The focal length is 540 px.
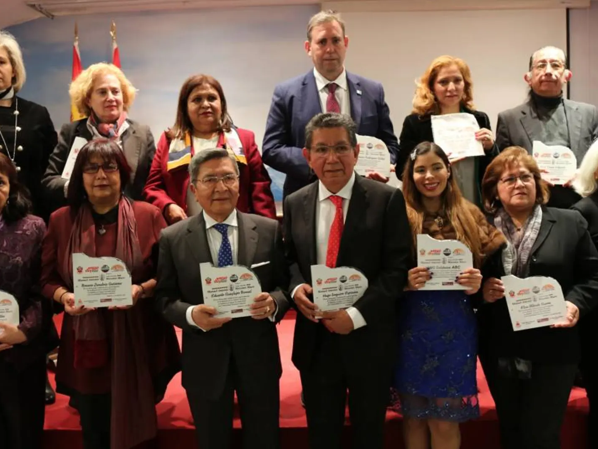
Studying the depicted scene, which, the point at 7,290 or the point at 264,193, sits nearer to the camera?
the point at 7,290

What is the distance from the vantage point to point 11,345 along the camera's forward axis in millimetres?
2338

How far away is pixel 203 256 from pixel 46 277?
750 millimetres

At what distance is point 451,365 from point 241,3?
4793mm

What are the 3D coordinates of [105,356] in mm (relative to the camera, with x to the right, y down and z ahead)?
(-850, 579, 2354)

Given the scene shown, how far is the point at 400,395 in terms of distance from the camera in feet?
7.88

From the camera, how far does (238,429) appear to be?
275 centimetres

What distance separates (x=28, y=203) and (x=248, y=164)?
1092mm

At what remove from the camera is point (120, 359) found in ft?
7.75

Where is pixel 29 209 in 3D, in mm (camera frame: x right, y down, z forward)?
(-1280, -70, 2542)

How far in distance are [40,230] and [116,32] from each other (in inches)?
164

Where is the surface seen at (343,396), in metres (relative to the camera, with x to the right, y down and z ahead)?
(0.19, 0.74, 2.33)

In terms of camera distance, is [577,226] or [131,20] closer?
[577,226]

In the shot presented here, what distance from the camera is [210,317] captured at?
6.98 feet

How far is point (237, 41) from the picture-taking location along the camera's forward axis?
233 inches

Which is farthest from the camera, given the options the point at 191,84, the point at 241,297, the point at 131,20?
the point at 131,20

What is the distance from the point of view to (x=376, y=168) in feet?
8.81

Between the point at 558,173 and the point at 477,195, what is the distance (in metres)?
0.42

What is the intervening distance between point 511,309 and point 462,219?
44cm

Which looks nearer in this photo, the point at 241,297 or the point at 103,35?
the point at 241,297

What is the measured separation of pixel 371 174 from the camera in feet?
8.79

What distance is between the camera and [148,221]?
246cm

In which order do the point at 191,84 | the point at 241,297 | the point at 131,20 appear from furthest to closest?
1. the point at 131,20
2. the point at 191,84
3. the point at 241,297
